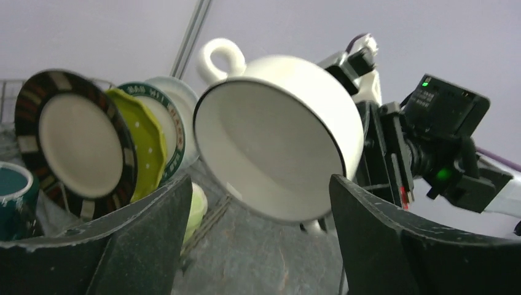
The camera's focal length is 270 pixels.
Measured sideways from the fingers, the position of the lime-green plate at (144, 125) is 0.187 meters to the left.
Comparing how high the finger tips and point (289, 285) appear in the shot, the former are higher.
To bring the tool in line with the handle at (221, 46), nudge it left.
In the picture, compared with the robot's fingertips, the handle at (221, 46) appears higher.
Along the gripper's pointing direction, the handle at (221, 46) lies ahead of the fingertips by 0.066 meters.
